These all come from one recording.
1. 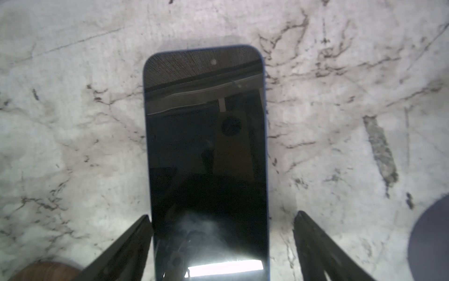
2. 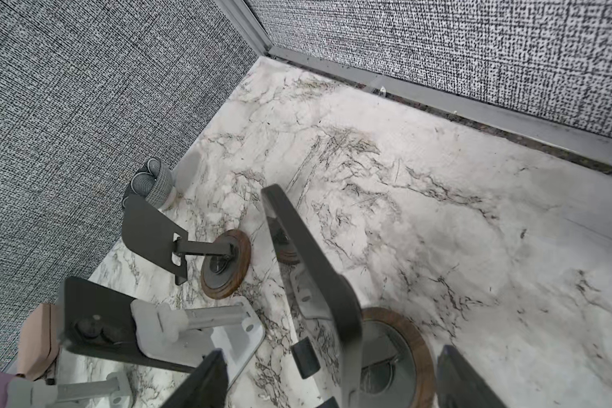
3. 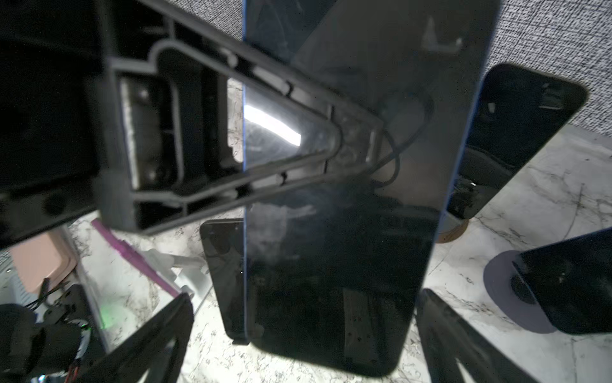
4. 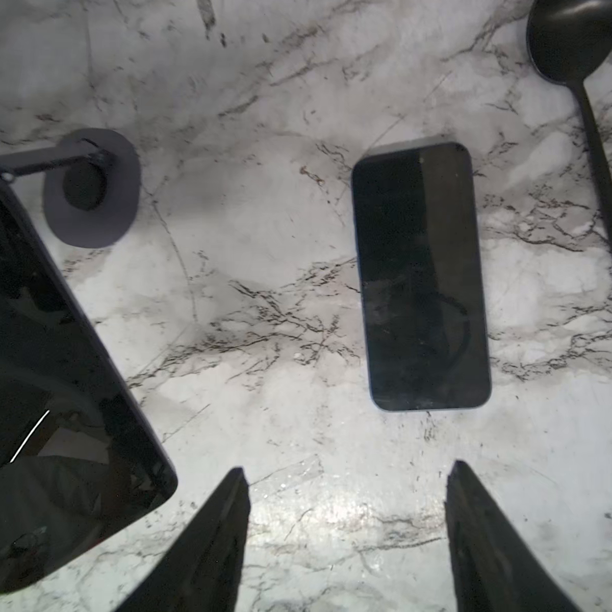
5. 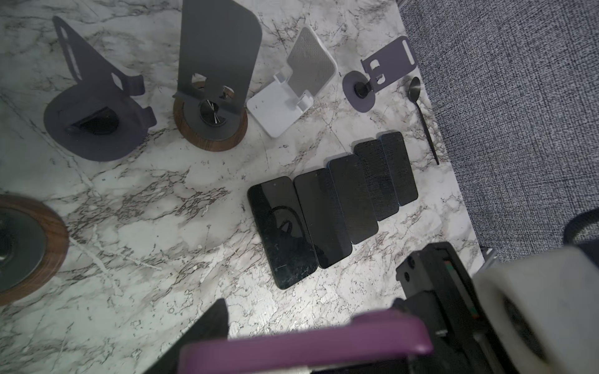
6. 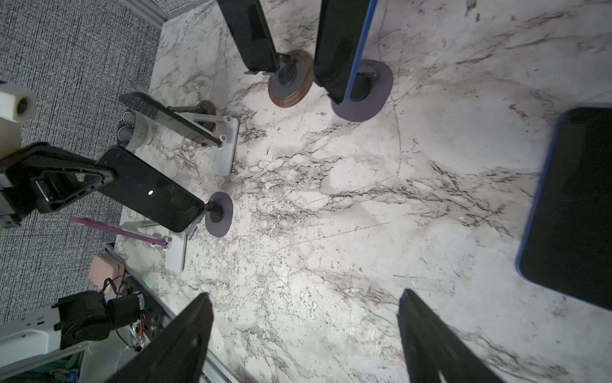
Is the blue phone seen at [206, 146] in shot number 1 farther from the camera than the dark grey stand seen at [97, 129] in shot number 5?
nope
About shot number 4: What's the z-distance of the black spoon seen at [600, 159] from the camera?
189 mm
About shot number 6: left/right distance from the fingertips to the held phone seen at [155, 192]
left by 208 mm
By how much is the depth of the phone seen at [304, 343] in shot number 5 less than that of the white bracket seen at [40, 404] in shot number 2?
266 mm
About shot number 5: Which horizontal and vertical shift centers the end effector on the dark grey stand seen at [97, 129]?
left by 233 mm / up by 41 mm
